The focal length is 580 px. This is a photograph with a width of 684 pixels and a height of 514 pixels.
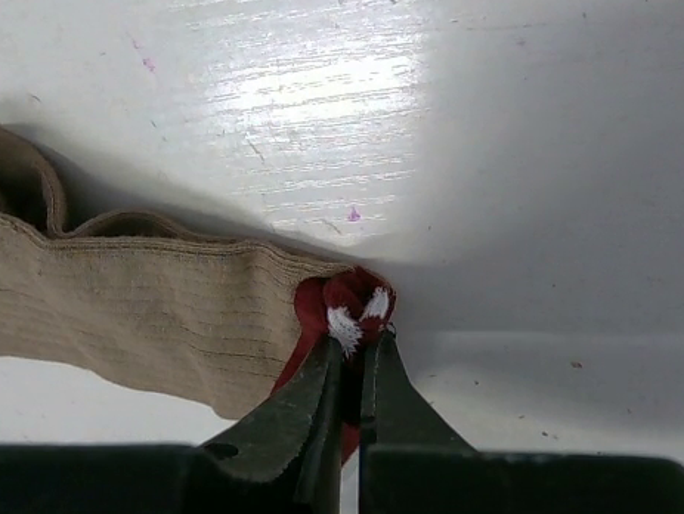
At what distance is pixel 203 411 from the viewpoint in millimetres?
215

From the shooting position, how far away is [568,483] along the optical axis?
31 millimetres

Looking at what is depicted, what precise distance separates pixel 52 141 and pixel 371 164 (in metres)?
0.083

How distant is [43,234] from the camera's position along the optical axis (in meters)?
0.152

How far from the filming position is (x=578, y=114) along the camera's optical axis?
0.337ft

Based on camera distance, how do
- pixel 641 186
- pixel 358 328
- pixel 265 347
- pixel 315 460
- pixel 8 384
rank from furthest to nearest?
pixel 8 384, pixel 265 347, pixel 358 328, pixel 641 186, pixel 315 460

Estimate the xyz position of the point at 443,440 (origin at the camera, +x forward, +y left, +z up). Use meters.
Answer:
(0.080, -0.014, -0.026)

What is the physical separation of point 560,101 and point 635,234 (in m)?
0.033

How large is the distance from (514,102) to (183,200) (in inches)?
3.33

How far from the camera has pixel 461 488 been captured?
0.032 m

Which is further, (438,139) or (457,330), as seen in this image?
(457,330)

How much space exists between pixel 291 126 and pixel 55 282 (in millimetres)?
82

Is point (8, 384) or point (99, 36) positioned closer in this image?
point (99, 36)

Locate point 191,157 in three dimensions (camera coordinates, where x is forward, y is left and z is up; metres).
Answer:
(0.139, 0.035, 0.023)

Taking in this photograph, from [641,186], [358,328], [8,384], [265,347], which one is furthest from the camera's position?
[8,384]

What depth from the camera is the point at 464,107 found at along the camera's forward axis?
0.357ft

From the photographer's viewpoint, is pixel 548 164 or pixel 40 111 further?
pixel 40 111

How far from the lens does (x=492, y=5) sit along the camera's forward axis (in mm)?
96

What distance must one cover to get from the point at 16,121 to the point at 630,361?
0.532 feet

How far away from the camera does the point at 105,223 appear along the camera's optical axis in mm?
150

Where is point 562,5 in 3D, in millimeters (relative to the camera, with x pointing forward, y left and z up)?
(93, -36, 41)

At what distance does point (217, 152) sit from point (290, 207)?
20mm

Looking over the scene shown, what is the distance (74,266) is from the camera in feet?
0.504
